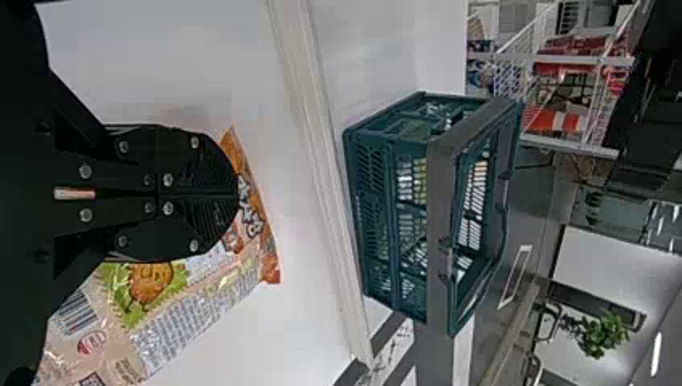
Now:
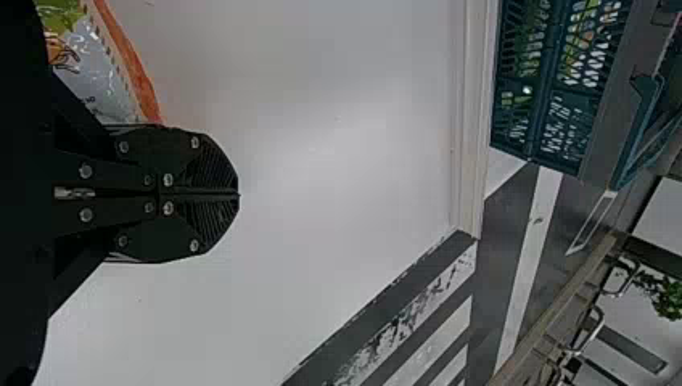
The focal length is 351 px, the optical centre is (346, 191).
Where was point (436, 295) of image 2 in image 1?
[379, 373]
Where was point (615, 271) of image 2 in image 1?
[544, 317]
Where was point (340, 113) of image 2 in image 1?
[241, 322]
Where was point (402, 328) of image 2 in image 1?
out of view
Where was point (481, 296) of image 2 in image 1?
[425, 361]
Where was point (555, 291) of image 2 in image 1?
[495, 345]
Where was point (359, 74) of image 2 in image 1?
[254, 293]
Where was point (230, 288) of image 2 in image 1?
out of view
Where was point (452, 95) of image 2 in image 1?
[332, 275]
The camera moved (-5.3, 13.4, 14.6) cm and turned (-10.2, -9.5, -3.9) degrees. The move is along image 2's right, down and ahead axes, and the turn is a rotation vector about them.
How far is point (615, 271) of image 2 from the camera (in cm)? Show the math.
Same point in image 1: (544, 317)
Lens distortion: small
Corrected for the turn = (544, 317) rotated by (10.2, 9.5, 3.9) degrees = (608, 276)
Shift in x = 608 − 615 = -7 px, too small to triangulate
Depth ≈ 706.4 cm
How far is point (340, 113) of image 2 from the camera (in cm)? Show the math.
Same point in image 1: (241, 322)
Lens distortion: small
Corrected for the turn = (241, 322) rotated by (10.2, 9.5, 3.9) degrees = (299, 246)
Shift in y = 246 − 113 = 133 px
Pixels from centre = 246 − 191 = 55 px
Depth = (focal length × move down − pixels from centre × move ahead) / shift = (351 × 13.4 − 55 × 14.6) / 133 = (4703.4 − 803) / 133 = 3900.4 / 133 = 29.3 cm
